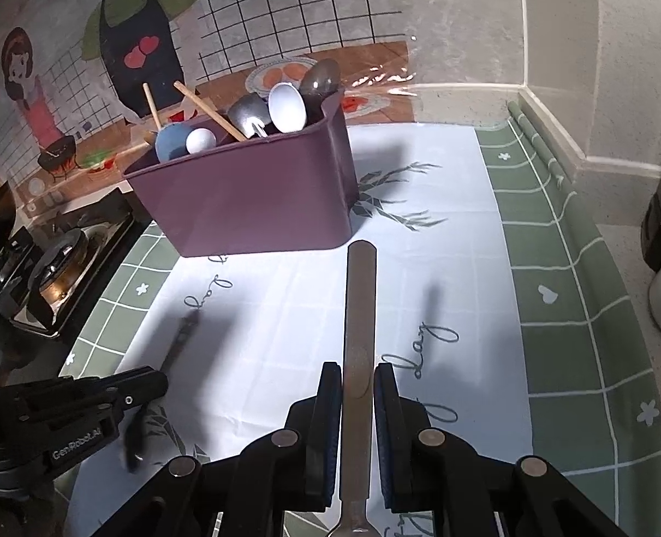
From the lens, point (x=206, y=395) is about 19.9 centimetres away.
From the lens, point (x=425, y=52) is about 33.8 centimetres away.
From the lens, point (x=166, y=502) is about 5.1 centimetres away.
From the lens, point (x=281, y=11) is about 33.1 centimetres away.
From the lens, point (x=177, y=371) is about 21.8 centimetres away.
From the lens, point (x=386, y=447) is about 7.4 centimetres away.
